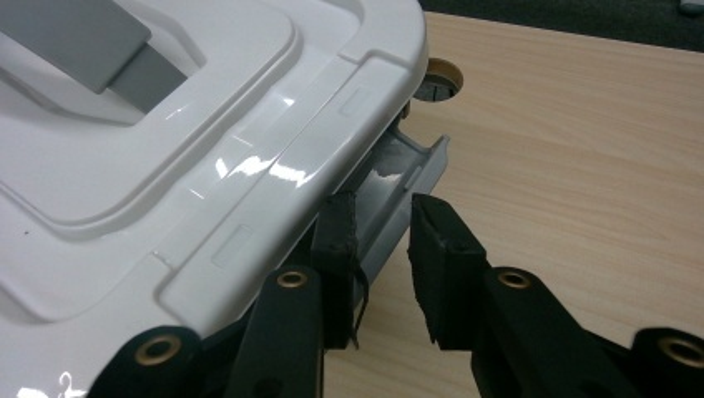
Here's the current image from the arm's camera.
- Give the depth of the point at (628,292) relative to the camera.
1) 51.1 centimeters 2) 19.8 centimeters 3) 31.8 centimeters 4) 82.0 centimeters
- 2)
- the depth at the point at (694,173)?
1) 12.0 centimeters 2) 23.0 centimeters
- 2)
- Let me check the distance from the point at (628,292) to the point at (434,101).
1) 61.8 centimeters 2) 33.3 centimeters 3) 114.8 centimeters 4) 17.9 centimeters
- 4)
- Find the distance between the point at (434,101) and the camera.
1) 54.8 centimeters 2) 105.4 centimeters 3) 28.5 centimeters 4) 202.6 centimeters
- 3)
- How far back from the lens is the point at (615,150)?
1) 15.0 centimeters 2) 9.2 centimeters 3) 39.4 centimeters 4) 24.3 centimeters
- 4)
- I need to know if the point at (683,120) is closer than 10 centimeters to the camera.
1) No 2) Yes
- 1)
